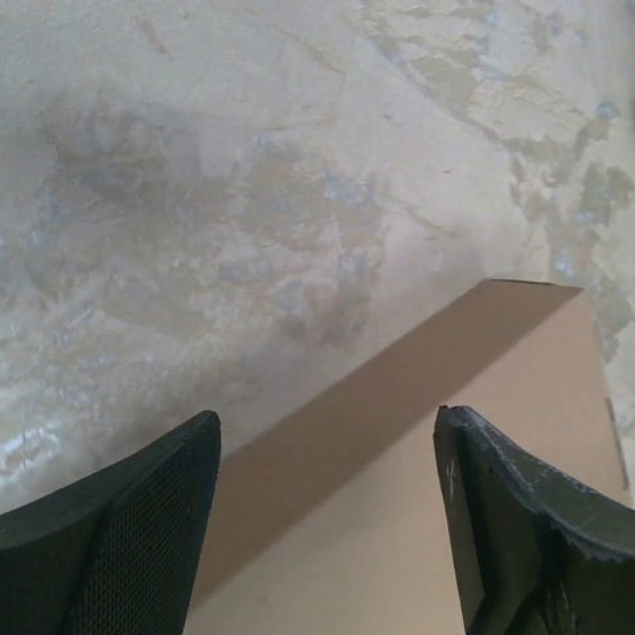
the box near x=324, y=552 distance (gripper tips) ... 6.7 cm
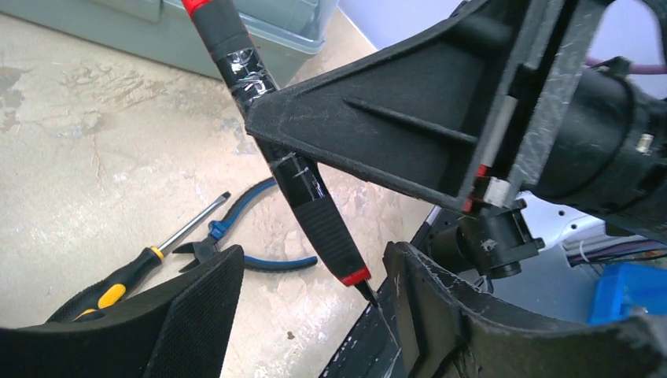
the screwdriver near x=114, y=287 distance (gripper tips) ... 23.2 cm
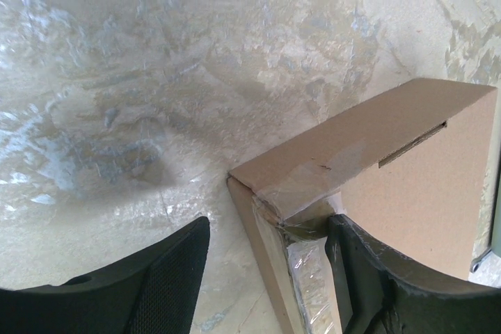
the taped box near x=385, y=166 distance (gripper tips) ... 6.5 cm
